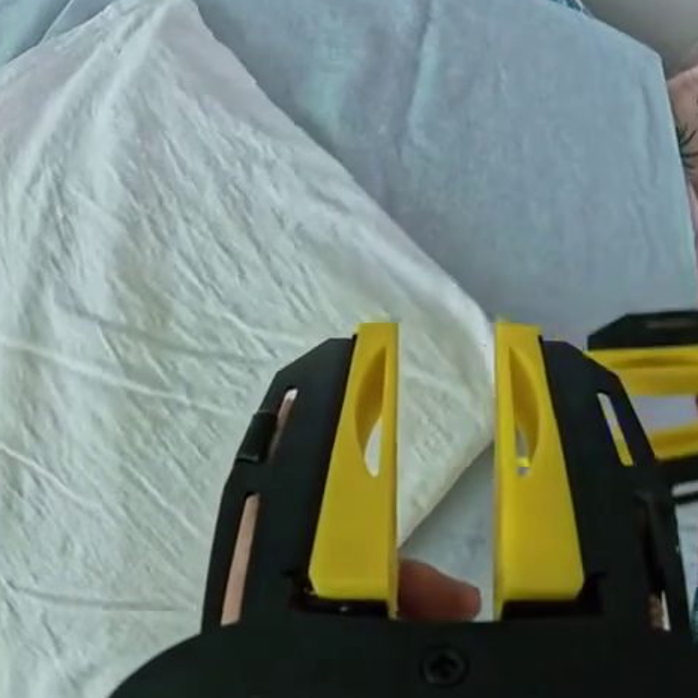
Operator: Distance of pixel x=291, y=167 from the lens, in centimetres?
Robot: 29.9 centimetres
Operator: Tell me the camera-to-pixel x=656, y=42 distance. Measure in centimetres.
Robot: 89.5 centimetres
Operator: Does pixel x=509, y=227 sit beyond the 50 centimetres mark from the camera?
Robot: No
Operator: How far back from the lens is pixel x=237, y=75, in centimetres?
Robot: 30.8 centimetres
